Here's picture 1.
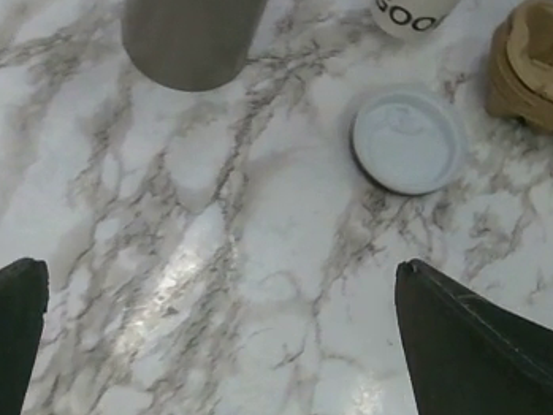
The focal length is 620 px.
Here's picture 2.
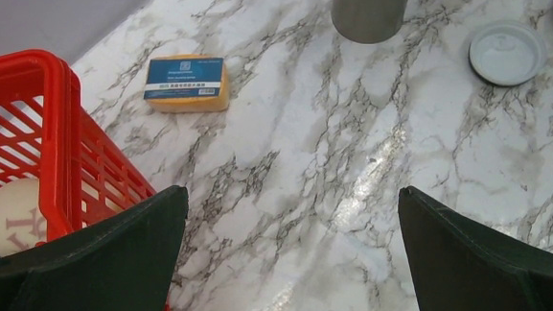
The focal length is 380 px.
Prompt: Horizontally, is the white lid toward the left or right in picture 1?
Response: right

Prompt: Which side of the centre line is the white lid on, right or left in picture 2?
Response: right

